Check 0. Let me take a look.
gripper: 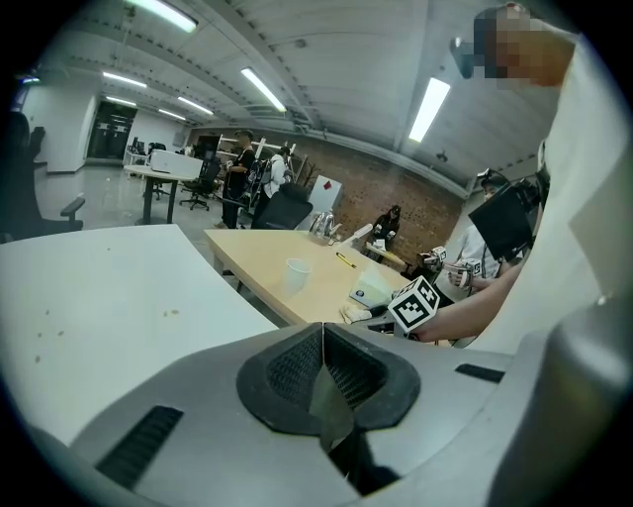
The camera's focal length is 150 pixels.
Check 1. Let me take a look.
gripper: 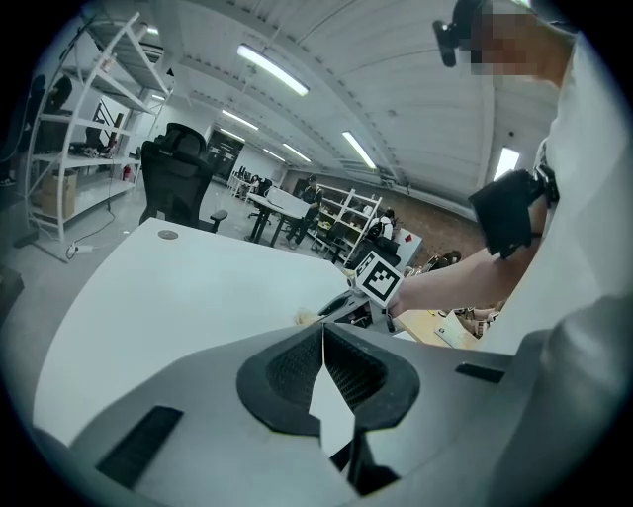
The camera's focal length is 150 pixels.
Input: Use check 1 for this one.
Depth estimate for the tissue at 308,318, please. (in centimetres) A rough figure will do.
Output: Roughly 29 cm
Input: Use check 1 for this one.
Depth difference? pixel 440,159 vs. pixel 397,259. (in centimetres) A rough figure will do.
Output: Roughly 45 cm
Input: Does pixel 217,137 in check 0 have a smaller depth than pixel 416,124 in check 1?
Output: No
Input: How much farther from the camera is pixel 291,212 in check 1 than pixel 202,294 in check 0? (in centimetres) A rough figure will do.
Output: 215 cm
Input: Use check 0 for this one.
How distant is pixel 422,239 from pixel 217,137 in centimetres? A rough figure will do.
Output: Roughly 559 cm
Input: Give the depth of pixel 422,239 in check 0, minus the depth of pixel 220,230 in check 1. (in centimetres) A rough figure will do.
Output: 65 cm
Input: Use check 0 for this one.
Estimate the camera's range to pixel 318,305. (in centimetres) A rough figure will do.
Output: Roughly 38 cm
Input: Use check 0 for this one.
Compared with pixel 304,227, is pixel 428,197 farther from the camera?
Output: Yes
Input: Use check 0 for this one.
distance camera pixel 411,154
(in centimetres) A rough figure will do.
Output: Roughly 266 cm
